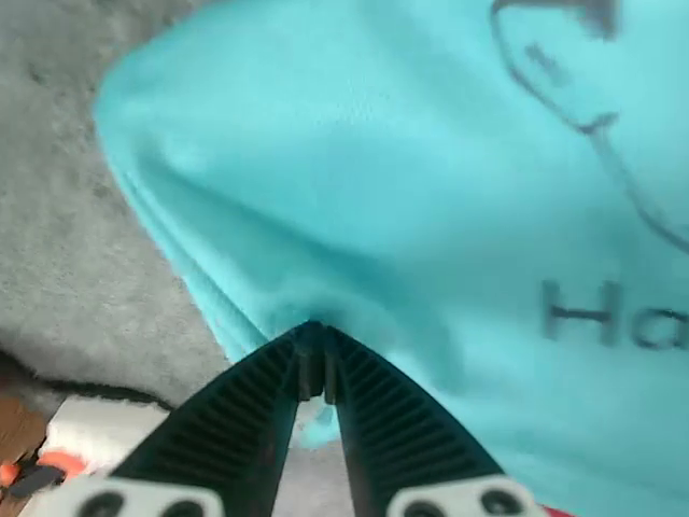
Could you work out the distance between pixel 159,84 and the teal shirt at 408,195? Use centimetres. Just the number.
6.4
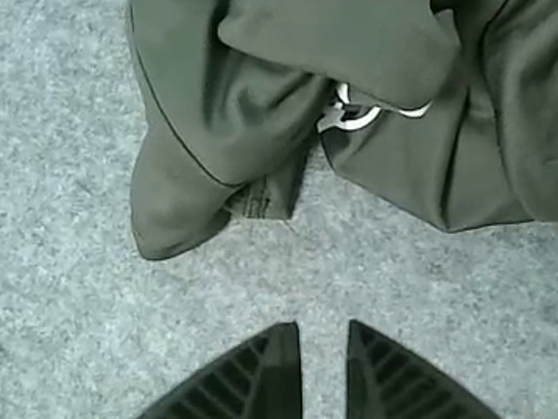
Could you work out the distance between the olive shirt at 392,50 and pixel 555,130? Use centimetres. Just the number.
6.1
